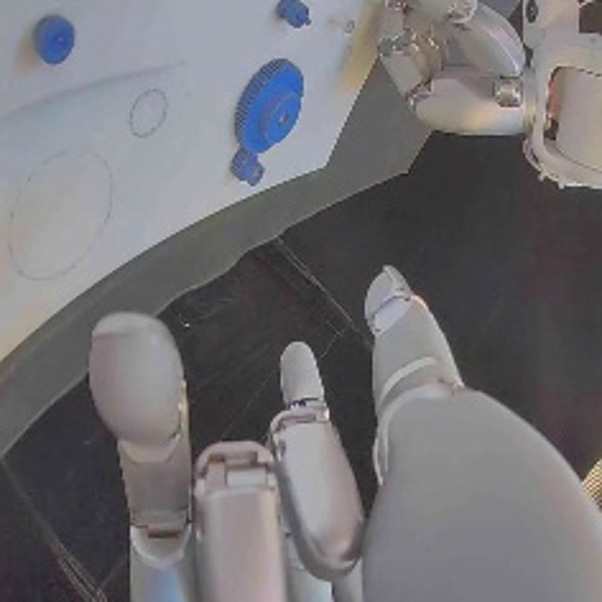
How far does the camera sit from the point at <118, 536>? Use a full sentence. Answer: The distance between the lens and the point at <118, 536> is 0.596 m.
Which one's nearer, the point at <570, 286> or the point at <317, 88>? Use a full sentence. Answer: Comparing how far the point at <570, 286> and the point at <317, 88> are from the camera, the nearer is the point at <317, 88>.
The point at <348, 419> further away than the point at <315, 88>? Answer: Yep.
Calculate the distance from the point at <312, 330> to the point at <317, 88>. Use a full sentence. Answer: The vector from the point at <312, 330> to the point at <317, 88> has a length of 0.678 m.
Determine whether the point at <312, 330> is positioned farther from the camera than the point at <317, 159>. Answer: Yep.
